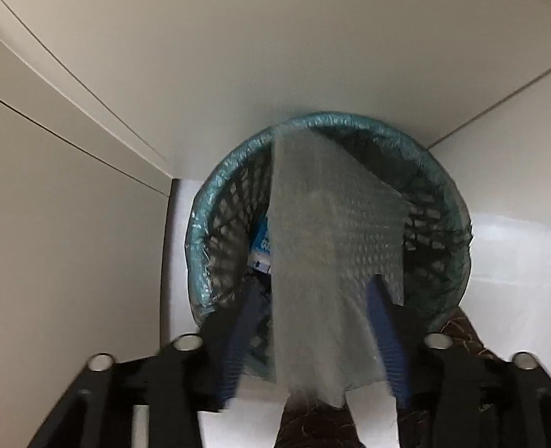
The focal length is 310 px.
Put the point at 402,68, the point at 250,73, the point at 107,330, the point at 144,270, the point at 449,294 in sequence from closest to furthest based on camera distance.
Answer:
the point at 402,68, the point at 250,73, the point at 449,294, the point at 107,330, the point at 144,270

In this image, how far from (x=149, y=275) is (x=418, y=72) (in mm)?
616

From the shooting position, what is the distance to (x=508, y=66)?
0.144 meters

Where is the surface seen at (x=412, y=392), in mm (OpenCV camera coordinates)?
(32, 42, 61)

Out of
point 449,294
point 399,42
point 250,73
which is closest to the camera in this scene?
point 399,42

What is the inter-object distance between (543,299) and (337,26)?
964 mm

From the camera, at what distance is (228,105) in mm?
291

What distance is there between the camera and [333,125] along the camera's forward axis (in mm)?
279

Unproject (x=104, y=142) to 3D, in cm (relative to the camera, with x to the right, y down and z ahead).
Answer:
(-24.8, -11.2, 37.6)

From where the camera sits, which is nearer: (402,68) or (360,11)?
(360,11)

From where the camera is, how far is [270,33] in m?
0.172

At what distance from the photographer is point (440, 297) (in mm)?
287

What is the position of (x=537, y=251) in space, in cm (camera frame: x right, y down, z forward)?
(74.2, 8.8, 63.0)

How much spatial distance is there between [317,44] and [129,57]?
15.0 cm

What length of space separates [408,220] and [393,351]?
30.5 cm

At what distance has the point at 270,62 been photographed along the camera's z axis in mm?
207

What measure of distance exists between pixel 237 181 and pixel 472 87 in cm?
23.2

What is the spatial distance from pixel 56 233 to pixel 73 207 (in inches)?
1.82

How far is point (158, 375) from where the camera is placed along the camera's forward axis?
6.7 centimetres

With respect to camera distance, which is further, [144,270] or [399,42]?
[144,270]

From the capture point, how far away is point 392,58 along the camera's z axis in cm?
17.7

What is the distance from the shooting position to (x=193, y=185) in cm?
74.2

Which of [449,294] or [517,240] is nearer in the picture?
[449,294]
